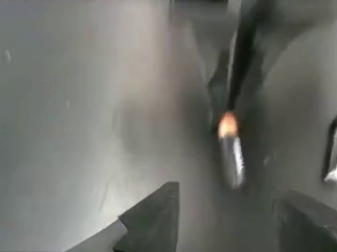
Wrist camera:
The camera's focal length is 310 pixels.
gap fingertips the Duracell seen at column 231, row 161: 0.077 m
